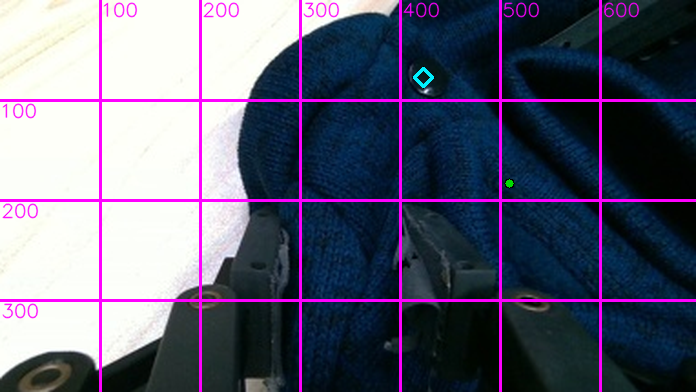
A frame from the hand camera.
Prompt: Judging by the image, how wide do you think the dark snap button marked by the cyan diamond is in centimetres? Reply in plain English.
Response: Close to 1 cm.

